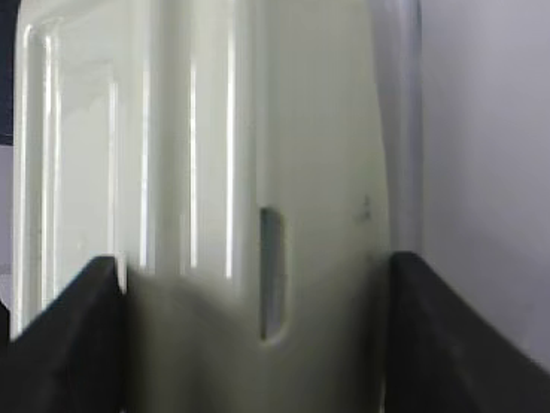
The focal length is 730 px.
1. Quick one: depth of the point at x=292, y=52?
approx. 9.4 centimeters
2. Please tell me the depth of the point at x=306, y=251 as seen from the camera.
approx. 9.7 centimeters
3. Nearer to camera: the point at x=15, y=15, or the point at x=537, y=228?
the point at x=537, y=228
